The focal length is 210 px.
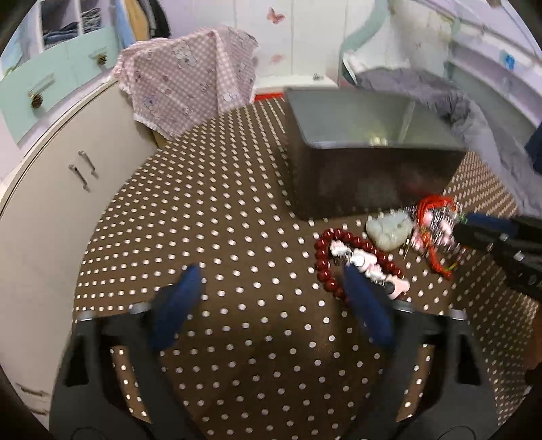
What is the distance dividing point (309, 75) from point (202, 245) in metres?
1.567

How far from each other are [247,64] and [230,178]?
46.78 inches

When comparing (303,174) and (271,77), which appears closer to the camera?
(303,174)

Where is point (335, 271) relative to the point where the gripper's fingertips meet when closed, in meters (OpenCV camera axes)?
(0.041, 0.006, -0.003)

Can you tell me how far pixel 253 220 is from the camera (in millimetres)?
156

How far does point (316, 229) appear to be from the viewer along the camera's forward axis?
0.488 feet

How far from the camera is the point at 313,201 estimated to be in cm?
13.8

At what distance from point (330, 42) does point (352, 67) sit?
0.276 metres

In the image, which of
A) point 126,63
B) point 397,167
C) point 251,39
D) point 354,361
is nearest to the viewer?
point 354,361

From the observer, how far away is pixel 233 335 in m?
0.105

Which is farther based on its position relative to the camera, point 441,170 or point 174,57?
point 174,57

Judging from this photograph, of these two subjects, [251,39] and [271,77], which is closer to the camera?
[251,39]

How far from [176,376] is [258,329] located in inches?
2.46

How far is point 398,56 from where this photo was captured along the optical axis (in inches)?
44.18

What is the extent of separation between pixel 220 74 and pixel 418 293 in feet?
2.857

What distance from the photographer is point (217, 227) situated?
6.01 inches

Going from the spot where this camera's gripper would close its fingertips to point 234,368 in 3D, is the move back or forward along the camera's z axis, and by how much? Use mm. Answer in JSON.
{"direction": "back", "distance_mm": 39}

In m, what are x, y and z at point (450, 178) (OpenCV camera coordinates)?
(0.151, -0.026, 0.127)

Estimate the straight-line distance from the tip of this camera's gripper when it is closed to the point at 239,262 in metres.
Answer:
0.022

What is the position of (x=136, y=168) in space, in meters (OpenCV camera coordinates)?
(-0.620, -0.190, 0.799)

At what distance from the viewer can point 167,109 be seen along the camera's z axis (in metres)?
0.790

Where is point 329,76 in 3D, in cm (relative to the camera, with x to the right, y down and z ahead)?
(45.2, -104.0, 135.4)

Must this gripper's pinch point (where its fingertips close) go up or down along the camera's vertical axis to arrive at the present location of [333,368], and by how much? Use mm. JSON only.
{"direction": "down", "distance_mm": 54}

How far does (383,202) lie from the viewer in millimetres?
145

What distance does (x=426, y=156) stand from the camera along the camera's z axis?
4.27 inches

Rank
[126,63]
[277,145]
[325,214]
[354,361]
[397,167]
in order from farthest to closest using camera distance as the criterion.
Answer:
[126,63] → [277,145] → [325,214] → [397,167] → [354,361]

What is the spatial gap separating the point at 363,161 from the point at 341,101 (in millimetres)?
92
